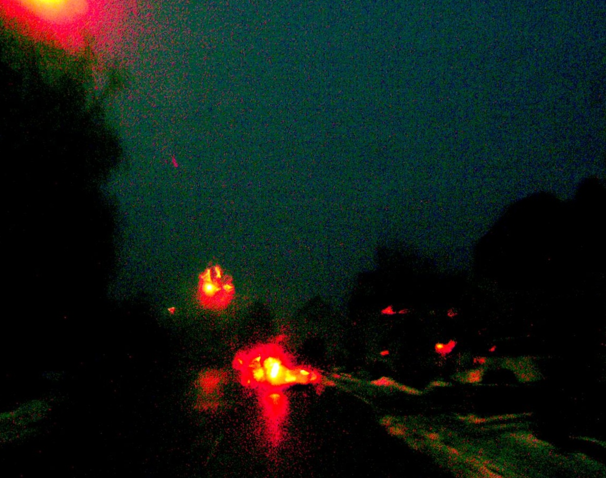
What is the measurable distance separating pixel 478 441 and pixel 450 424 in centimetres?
298

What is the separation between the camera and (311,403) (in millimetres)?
14614

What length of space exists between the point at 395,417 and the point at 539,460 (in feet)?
16.5

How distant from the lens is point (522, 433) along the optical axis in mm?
8555

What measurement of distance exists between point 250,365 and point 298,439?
26320mm

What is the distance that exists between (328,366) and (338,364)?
0.98 metres

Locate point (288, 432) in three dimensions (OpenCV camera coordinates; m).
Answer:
(-0.23, 3.59, 9.28)

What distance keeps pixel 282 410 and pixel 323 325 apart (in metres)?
60.6

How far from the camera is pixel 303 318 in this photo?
73038 mm

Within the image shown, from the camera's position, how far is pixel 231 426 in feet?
33.9

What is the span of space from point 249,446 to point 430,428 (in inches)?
148

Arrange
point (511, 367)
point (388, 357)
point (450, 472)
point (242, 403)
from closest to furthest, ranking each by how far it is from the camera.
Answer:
point (450, 472), point (511, 367), point (242, 403), point (388, 357)

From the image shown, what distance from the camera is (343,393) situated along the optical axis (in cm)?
1809

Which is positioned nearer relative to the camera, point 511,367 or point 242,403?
point 511,367

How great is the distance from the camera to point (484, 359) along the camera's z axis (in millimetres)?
12497

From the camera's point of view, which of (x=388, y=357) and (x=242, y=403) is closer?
(x=242, y=403)

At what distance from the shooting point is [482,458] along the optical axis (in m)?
6.32

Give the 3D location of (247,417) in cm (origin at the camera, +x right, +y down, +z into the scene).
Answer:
(-127, 419, 1179)

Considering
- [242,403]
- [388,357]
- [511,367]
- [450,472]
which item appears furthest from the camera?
[388,357]

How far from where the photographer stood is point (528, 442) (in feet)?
24.8

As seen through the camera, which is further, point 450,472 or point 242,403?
point 242,403

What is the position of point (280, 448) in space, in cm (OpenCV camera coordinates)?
(-33, 328, 774)

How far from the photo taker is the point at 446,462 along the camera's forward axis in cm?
629
